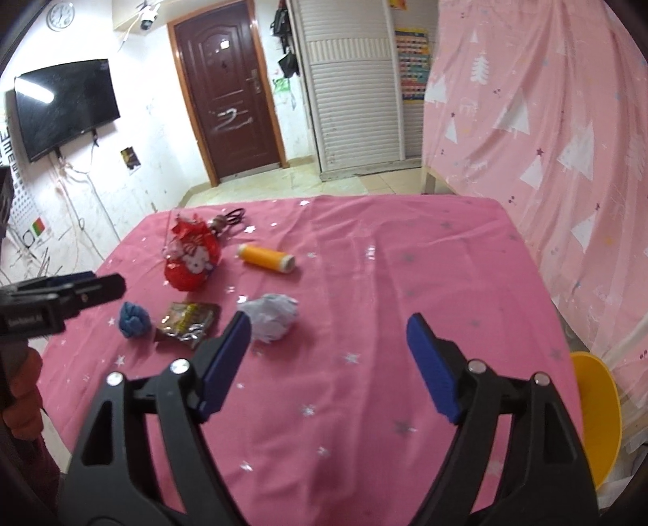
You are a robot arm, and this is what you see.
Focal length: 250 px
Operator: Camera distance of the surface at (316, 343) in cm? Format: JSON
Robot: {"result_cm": 15.9}
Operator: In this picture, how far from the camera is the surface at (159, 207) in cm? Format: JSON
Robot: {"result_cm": 186.4}
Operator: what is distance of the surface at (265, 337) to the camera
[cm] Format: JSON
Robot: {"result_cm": 15.4}
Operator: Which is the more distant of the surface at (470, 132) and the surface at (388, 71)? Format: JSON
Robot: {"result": "surface at (388, 71)"}
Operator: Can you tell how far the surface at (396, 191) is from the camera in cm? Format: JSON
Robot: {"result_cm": 185.0}
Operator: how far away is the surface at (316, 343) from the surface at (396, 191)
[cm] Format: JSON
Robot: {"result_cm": 185.8}
